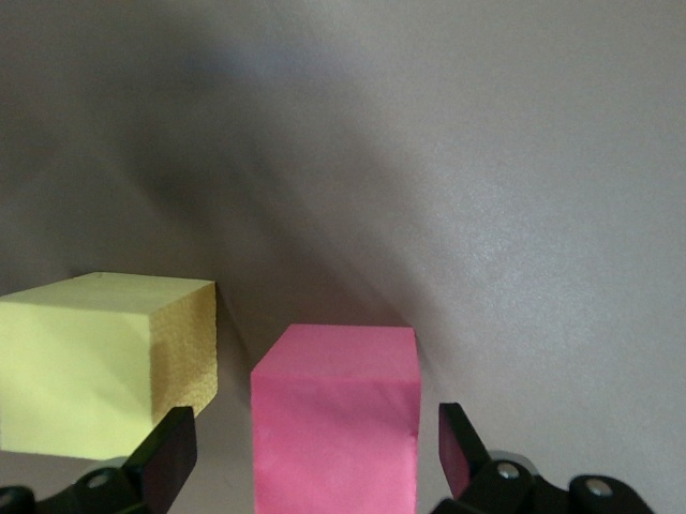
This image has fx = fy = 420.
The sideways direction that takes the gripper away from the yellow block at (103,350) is right.
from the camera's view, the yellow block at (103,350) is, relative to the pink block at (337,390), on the left.
